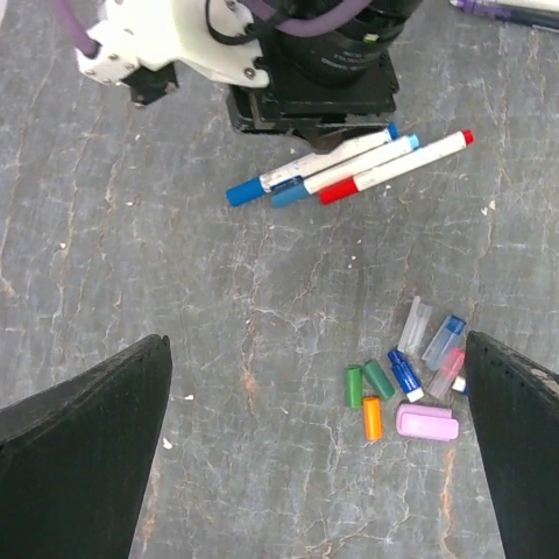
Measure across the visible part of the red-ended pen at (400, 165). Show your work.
Physical size ≈ 12.2 cm
Edges: (321, 199), (472, 135)
Size in the image = sqrt((472 - 321)^2 + (199 - 135)^2) = 164 px
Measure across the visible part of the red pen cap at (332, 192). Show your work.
Physical size ≈ 3.0 cm
Edges: (319, 198), (355, 184)
Size in the image = sqrt((355 - 319)^2 + (198 - 184)^2) = 39 px
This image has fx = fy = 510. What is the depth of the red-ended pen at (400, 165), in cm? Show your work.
Distance = focal length * physical size / size in the image = 510 * 12.2 / 164 = 37.9 cm
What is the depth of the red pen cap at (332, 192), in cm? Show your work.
Distance = focal length * physical size / size in the image = 510 * 3.0 / 39 = 39.2 cm
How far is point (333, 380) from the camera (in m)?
0.400
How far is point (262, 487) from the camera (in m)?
0.415
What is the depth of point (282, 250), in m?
0.411
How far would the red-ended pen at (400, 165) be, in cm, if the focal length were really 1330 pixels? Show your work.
Distance = focal length * physical size / size in the image = 1330 * 12.2 / 164 = 98.9 cm
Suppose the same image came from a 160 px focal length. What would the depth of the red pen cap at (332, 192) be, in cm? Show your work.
Distance = focal length * physical size / size in the image = 160 * 3.0 / 39 = 12.3 cm
